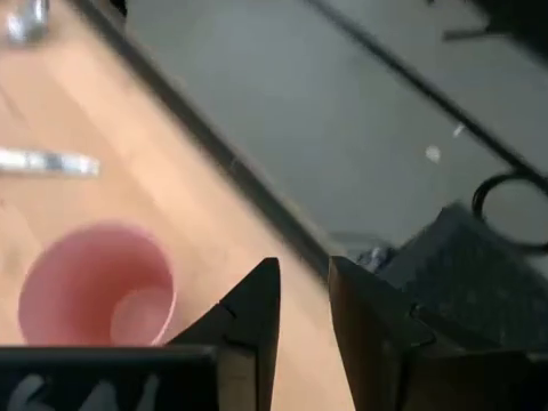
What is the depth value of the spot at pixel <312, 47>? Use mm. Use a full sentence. In this image, the depth of the spot at pixel <312, 47> is roughly 1351 millimeters.
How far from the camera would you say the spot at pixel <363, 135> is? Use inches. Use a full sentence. The distance from the camera to the spot at pixel <363, 135> is 47.0 inches.
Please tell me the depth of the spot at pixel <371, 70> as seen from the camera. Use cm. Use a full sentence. The camera is separated from the spot at pixel <371, 70> by 132.5 centimeters.
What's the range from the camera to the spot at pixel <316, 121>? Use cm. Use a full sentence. The z-distance from the camera to the spot at pixel <316, 121> is 120.6 centimeters.
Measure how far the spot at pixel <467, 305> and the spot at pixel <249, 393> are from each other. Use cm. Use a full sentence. Measured in 3D, the distance from the spot at pixel <467, 305> to the spot at pixel <249, 393> is 29.8 centimeters.
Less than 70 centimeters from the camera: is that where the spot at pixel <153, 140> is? Yes
